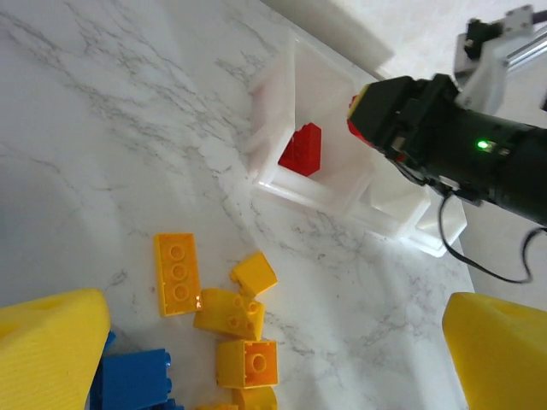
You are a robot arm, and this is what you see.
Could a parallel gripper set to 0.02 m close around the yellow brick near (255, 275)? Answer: no
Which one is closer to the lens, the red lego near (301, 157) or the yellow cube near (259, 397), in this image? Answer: the yellow cube
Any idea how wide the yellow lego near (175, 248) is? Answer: That'd be about 0.033 m.
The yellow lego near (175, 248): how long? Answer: Probably 0.063 m.
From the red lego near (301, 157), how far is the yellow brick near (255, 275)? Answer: Around 0.164 m.
